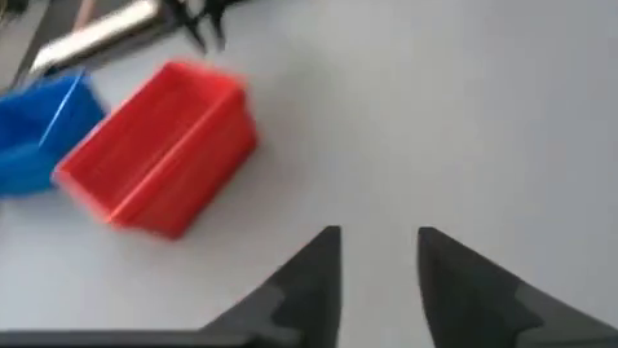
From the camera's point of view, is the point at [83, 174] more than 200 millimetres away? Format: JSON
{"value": true}
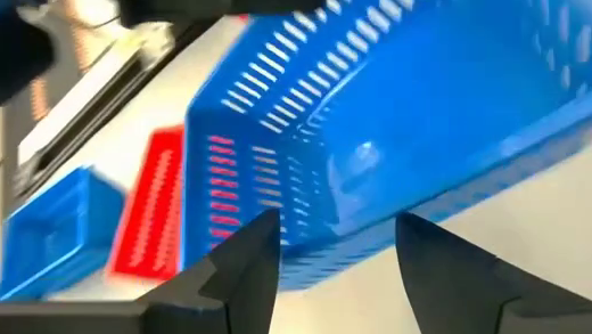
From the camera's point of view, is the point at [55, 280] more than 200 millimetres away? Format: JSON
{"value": true}
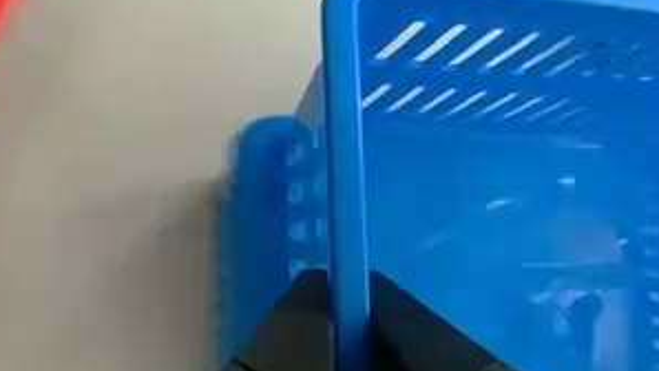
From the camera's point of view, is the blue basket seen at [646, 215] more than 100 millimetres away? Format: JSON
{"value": true}
